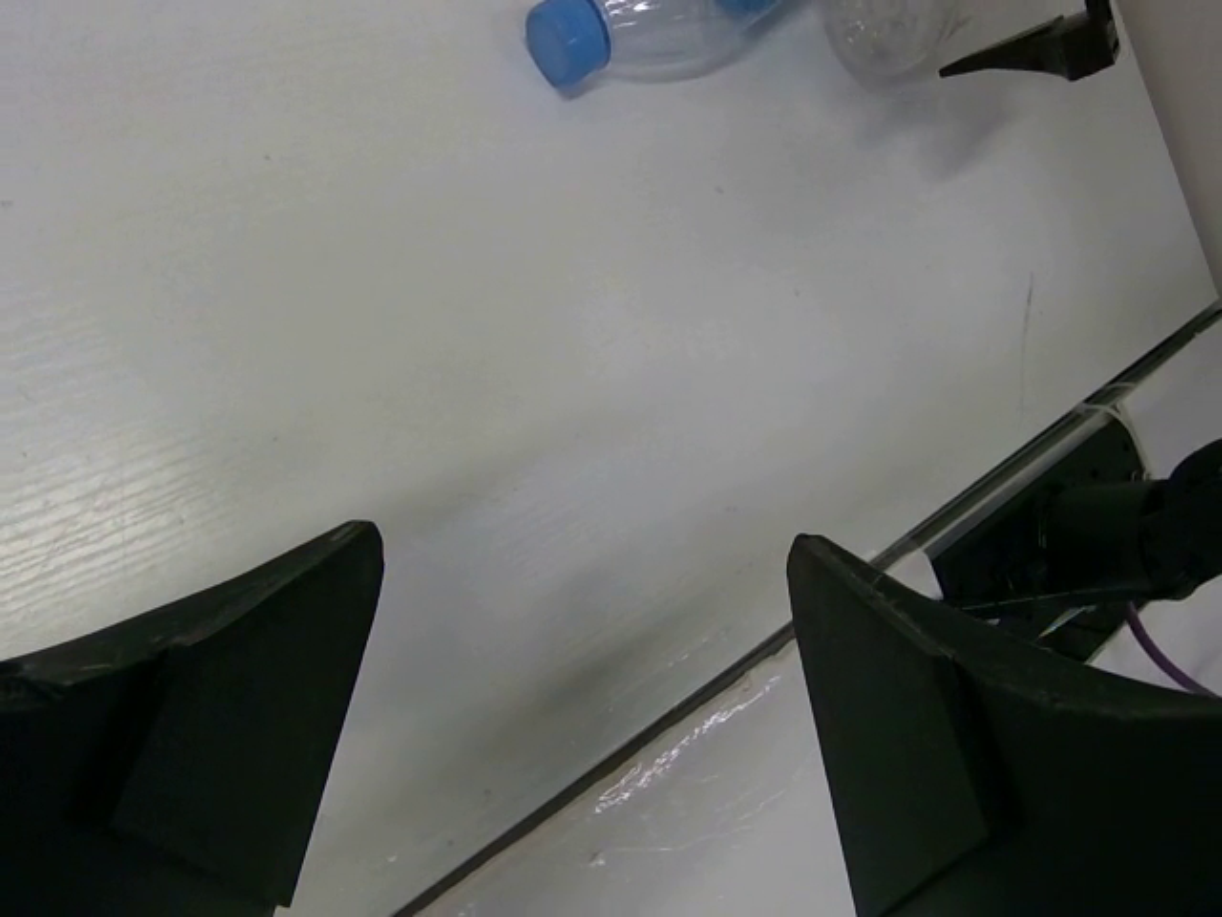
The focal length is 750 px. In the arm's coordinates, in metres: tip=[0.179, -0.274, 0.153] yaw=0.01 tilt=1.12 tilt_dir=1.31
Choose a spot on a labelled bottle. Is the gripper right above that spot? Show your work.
Labelled bottle: at (659, 39)
Where the gripper would land: (408, 567)
Gap right in the picture ≈ 0.099 m
Gap up in the picture ≈ 0.247 m
Picture right, in the arm's axes = (cos(yaw), sin(yaw)) = (cos(0.01), sin(0.01)) = (1.000, 0.010)
Picture up, in the arm's axes = (-sin(yaw), cos(yaw)) = (-0.010, 1.000)
Move = gap right * picture right + gap up * picture up = 0.099 * (1.000, 0.010) + 0.247 * (-0.010, 1.000) = (0.097, 0.248) m
Target = tip + move = (0.179, -0.274) + (0.097, 0.248) = (0.276, -0.026) m
Distance to move = sqrt(0.097^2 + 0.248^2) = 0.266 m
Lined up (within 0.02 m)? 0.266 >= 0.02, so no
